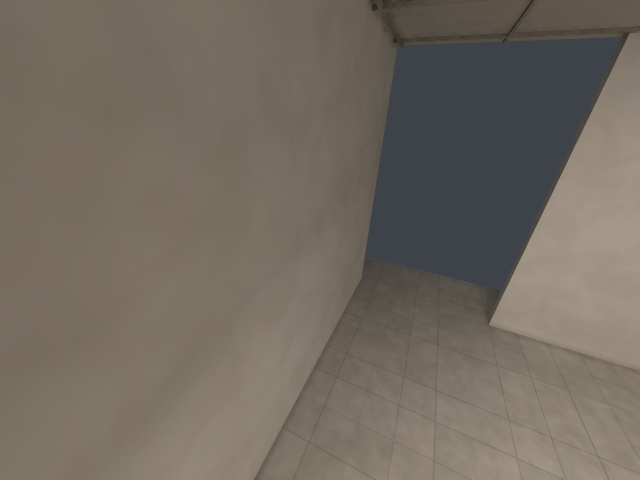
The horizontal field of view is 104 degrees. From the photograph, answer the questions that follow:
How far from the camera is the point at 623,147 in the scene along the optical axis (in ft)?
6.944

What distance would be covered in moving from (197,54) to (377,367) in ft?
9.136

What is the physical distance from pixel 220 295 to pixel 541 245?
10.494 feet

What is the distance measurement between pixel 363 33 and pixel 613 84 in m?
2.097

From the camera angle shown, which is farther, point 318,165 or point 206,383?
point 318,165

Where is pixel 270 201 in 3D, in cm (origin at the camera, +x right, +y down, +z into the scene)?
(-22.5, -17.5, 113.3)

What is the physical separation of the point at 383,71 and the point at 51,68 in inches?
100.82

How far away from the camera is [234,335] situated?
1.117 metres

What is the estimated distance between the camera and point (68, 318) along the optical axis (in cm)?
53.5

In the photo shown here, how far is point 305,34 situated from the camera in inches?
42.63

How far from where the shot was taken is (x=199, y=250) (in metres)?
0.821

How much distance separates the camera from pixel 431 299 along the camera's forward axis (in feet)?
11.816

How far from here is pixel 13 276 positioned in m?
0.445

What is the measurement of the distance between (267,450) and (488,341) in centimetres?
266.0

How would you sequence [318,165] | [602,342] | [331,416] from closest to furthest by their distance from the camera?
[318,165], [331,416], [602,342]

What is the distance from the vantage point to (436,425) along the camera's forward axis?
2.109m

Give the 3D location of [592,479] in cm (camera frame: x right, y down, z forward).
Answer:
(201.2, 176.8, 184.0)

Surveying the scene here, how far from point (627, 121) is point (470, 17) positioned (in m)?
1.587

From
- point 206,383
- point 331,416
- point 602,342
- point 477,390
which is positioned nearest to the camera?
point 206,383

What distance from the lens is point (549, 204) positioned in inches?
97.31

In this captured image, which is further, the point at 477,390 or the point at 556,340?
the point at 556,340

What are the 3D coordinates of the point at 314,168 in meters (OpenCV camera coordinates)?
(-0.033, -0.423, 1.474)
